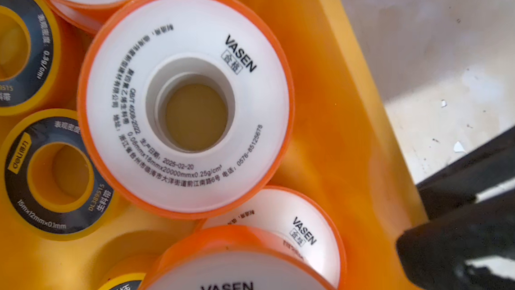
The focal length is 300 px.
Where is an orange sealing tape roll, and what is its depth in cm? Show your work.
Location: (166, 65)
Edge pixels: (84, 140), (287, 66)
Apparent size = sqrt((287 - 84)^2 + (140 - 66)^2) = 216 px
True size: about 6.9 cm
Distance from the camera = focal length * true size / apparent size = 300 * 6.9 / 216 = 9.6 cm
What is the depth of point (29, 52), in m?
0.12
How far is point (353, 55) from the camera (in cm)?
8.9
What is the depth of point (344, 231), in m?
0.14
